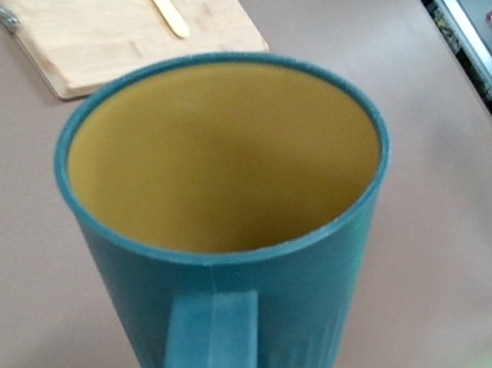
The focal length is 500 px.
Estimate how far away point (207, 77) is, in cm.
14.5
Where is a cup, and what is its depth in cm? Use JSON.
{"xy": [221, 175], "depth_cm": 16.4}
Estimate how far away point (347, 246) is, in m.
0.12
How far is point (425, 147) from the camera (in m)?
0.92
